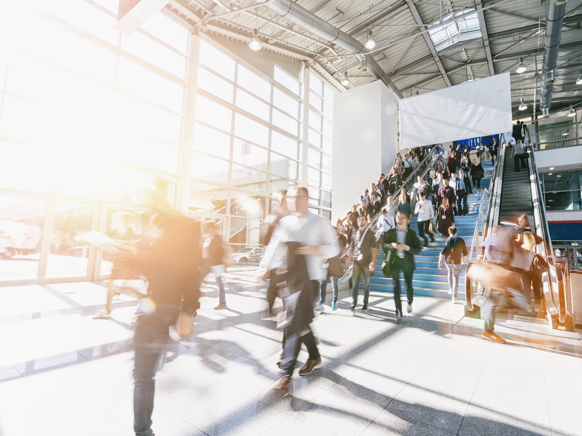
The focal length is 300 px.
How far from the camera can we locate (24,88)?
287 inches

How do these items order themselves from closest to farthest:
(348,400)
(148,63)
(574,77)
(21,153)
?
(348,400)
(21,153)
(148,63)
(574,77)

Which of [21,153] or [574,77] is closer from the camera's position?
[21,153]

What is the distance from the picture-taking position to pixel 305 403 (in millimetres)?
2311

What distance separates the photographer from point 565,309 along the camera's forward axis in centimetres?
453

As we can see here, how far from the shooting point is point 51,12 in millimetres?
7813

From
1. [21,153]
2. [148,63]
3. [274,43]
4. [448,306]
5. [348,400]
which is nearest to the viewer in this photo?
[348,400]

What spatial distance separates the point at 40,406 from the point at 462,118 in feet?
35.7

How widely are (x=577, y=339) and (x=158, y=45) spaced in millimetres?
12716

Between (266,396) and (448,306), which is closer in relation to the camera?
(266,396)

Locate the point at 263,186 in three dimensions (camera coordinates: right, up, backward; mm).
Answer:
(-1266, 1460, -13565)

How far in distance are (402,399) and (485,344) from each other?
2.06m

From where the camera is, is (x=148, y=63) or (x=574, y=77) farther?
(x=574, y=77)

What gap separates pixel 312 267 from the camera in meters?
2.45

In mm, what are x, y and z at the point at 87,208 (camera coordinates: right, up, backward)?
(-5812, 265, -8468)

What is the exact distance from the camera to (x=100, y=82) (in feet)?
28.0

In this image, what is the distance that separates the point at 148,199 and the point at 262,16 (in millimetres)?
11723

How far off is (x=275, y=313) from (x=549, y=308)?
4381 millimetres

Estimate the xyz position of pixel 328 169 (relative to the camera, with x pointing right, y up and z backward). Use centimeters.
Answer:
(215, 280, -1709)

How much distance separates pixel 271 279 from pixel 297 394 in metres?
1.16

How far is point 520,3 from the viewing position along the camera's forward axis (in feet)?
33.8

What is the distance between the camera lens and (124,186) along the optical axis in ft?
30.1

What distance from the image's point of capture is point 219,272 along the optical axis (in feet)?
16.6
